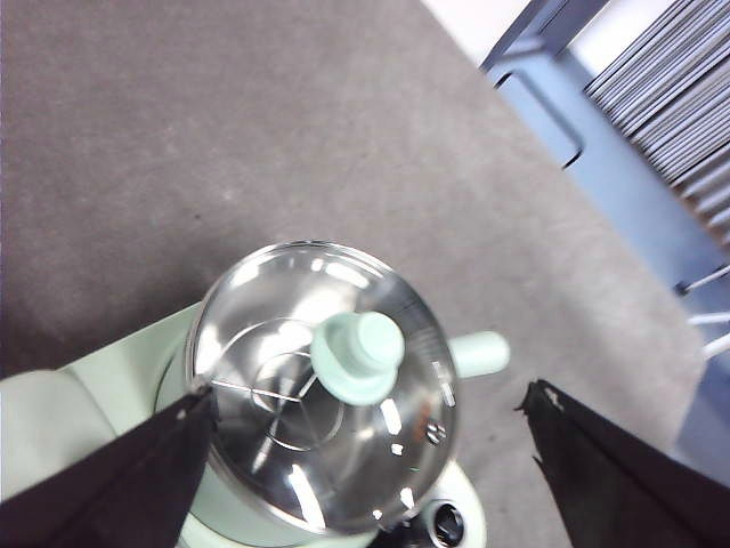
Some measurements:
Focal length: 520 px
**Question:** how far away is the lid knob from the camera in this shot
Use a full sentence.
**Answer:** Relative to the camera, the lid knob sits at a depth of 245 millimeters.

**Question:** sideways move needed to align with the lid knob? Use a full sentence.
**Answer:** For the fingers to line up with the lid knob, the hand should shift 8 millimeters to the left.

